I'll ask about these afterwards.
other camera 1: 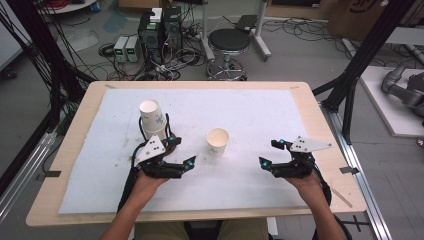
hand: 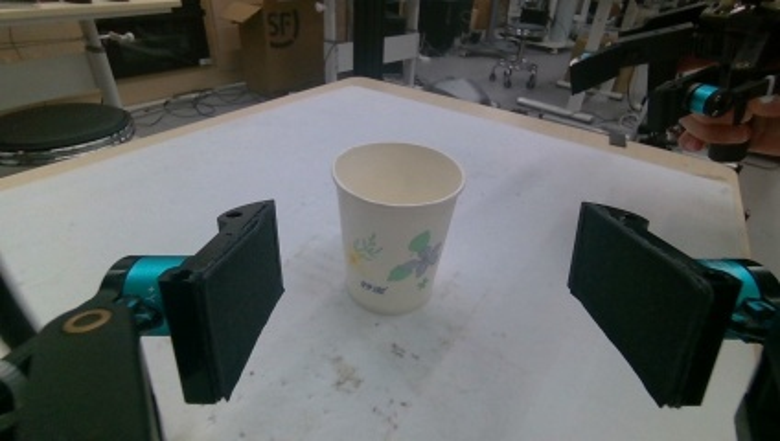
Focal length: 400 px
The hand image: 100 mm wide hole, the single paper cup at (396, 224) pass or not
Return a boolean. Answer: True
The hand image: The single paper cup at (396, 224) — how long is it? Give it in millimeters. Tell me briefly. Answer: About 100 mm, I think.
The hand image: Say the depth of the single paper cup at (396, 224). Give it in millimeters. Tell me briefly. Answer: It's 194 mm away.
